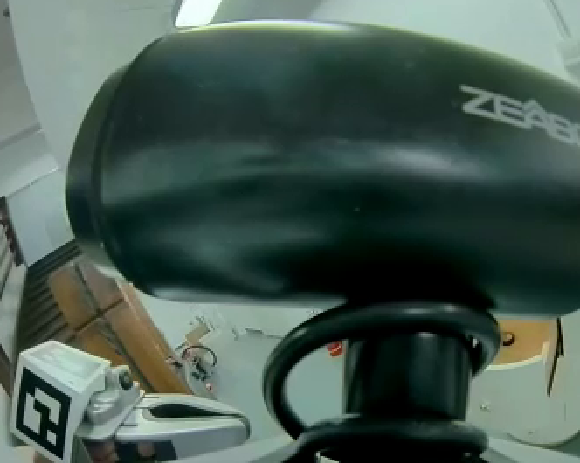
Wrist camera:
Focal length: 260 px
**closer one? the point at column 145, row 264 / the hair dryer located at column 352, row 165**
That's the hair dryer located at column 352, row 165.

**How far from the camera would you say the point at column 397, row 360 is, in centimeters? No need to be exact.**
Close to 7 cm.

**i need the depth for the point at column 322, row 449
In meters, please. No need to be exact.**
Approximately 0.07 m.

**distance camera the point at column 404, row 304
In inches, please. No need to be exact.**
3 in, roughly.

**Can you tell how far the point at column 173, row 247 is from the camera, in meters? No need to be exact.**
0.09 m, roughly.

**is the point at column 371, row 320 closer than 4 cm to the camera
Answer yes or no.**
No

